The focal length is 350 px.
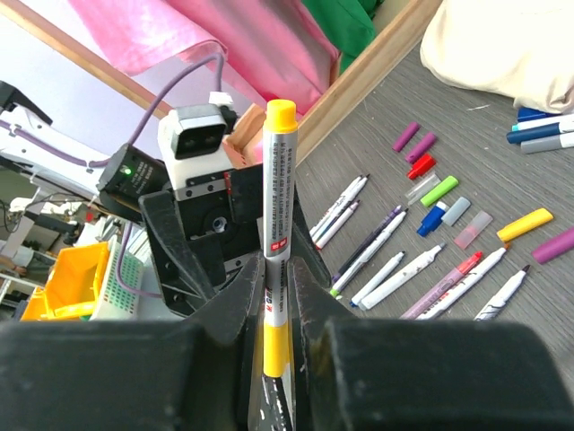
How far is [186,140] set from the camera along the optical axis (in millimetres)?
281

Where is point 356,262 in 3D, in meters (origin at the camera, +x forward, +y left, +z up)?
(0.415, -0.087, -0.051)

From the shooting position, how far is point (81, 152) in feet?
1.455

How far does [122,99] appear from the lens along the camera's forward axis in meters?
0.722

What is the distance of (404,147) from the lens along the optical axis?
1.490ft

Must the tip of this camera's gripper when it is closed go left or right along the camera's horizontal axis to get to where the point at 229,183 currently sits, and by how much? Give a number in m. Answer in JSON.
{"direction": "left", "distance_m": 0.045}

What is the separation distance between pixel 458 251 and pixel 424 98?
0.232 m

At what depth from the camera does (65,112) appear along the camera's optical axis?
0.724m

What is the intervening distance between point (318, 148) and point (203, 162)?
0.326m

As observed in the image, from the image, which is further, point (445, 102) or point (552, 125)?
point (445, 102)

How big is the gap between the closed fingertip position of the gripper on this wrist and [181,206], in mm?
178

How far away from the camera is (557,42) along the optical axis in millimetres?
303

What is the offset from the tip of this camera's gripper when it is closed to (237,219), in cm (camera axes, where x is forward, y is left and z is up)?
(17.4, 3.9, 1.8)

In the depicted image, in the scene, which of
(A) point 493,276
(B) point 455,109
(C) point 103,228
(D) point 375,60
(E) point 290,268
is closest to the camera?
(E) point 290,268

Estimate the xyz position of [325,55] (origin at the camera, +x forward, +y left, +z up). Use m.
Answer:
(0.649, -0.079, 0.304)

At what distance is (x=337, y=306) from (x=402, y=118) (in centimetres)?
45.0

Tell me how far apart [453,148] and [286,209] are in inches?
13.39

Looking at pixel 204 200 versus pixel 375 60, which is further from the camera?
pixel 375 60

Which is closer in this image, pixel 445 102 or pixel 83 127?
pixel 445 102

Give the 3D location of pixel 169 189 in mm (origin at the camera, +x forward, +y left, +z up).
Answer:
(339, 108, 28)

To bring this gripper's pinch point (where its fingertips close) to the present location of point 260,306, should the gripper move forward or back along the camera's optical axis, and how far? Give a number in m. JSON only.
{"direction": "back", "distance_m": 0.056}

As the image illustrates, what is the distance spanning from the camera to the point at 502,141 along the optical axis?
0.357 meters

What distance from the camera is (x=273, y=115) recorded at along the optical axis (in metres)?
0.109

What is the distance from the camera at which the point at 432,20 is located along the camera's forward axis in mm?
468

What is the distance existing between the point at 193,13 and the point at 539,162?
17.82 inches

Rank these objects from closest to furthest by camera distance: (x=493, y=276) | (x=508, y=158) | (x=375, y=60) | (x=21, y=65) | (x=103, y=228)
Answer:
1. (x=493, y=276)
2. (x=508, y=158)
3. (x=375, y=60)
4. (x=21, y=65)
5. (x=103, y=228)

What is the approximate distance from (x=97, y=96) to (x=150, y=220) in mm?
583
